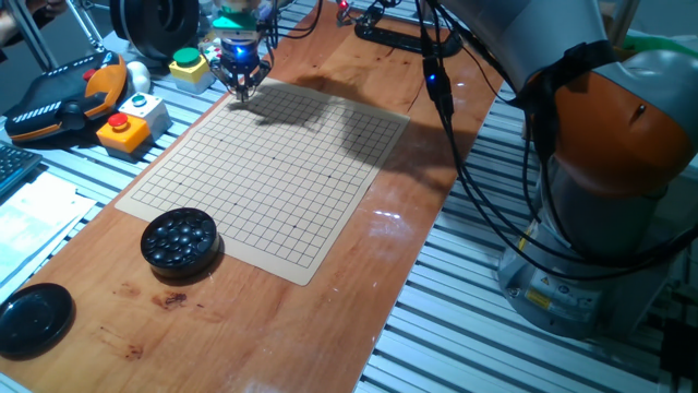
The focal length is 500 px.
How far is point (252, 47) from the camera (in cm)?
104.5
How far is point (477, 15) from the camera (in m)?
0.581
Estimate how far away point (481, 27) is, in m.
0.588
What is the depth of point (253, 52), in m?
1.058
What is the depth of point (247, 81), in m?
1.130
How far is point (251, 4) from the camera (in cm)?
95.0
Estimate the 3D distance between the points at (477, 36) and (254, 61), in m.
0.608
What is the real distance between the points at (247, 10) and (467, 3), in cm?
51.8
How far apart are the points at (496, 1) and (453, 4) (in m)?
0.059
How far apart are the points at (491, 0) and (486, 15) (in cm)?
1.8
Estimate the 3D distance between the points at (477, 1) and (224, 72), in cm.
69.7
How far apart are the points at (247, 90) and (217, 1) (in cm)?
24.4
